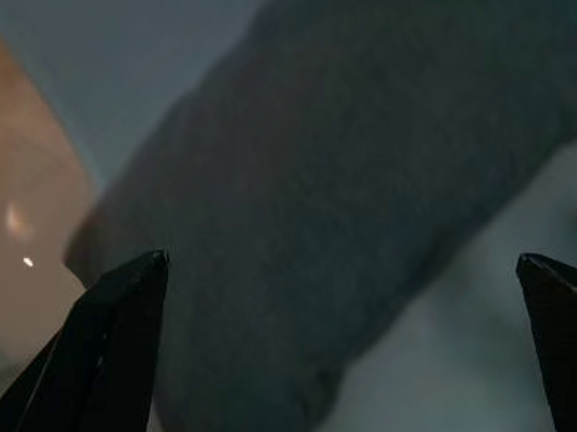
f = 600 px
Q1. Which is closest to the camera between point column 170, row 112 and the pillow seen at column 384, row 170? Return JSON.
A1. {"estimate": "pillow seen at column 384, row 170"}

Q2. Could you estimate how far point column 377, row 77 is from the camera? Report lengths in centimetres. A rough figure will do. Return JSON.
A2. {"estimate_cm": 38}

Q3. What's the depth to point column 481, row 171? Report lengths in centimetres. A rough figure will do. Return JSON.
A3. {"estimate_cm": 35}

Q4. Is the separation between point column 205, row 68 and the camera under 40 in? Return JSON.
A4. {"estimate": true}

